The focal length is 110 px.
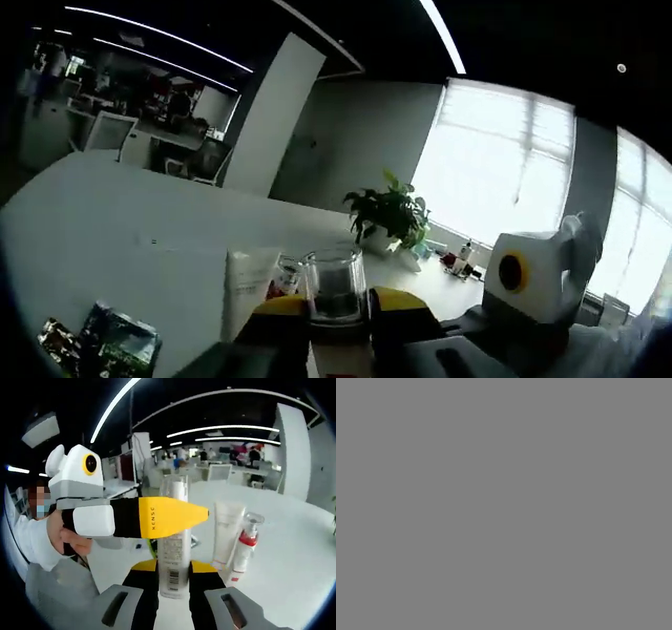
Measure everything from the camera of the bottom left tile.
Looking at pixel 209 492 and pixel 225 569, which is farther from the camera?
pixel 209 492

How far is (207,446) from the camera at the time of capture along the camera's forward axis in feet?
11.429

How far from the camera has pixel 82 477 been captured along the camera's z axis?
8.4cm

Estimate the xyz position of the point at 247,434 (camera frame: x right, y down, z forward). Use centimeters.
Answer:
(261.0, -272.7, 268.2)

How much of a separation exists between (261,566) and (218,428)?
434.8 centimetres

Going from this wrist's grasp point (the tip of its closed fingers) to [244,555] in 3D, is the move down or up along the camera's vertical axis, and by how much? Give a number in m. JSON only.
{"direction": "down", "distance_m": 0.022}

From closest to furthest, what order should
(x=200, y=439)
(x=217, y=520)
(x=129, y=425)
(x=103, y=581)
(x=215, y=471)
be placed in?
(x=217, y=520) → (x=103, y=581) → (x=129, y=425) → (x=215, y=471) → (x=200, y=439)

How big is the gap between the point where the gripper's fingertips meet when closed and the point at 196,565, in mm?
39

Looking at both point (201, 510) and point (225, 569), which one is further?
point (225, 569)

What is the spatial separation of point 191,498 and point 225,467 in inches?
51.00

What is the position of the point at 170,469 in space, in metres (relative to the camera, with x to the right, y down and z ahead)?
(-0.115, -1.109, 2.965)

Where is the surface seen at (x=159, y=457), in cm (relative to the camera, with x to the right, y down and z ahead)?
(-61.2, -204.8, 398.5)

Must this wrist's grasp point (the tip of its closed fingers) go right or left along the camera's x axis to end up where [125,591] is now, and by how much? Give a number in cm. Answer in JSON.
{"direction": "left", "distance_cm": 4.1}

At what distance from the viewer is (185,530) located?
0.315ft

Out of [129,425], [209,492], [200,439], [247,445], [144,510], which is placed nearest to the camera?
[144,510]

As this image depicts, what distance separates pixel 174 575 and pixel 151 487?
3789 mm

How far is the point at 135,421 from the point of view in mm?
2726

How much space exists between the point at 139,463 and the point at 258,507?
4112 millimetres

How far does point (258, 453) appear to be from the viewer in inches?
107.37

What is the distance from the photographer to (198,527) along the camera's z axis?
432 millimetres

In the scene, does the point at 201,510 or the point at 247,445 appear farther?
the point at 247,445

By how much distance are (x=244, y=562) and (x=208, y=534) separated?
23.7cm

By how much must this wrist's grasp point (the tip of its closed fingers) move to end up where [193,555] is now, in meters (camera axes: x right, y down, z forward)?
(0.044, 0.081, 0.178)

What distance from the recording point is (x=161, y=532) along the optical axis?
0.067 metres

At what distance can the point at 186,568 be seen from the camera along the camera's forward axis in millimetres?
91

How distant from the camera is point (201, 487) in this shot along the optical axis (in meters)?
0.935

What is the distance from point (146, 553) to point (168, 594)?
26.5cm
